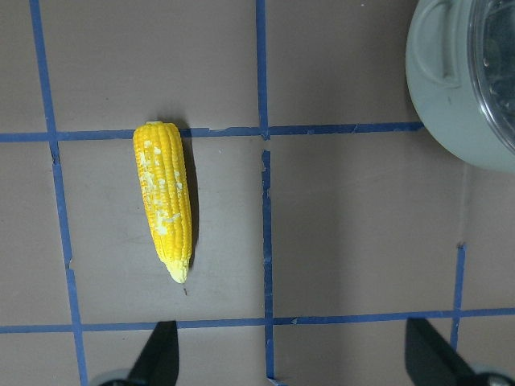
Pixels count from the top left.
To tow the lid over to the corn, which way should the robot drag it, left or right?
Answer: left
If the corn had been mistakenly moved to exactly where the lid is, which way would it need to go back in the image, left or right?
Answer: left
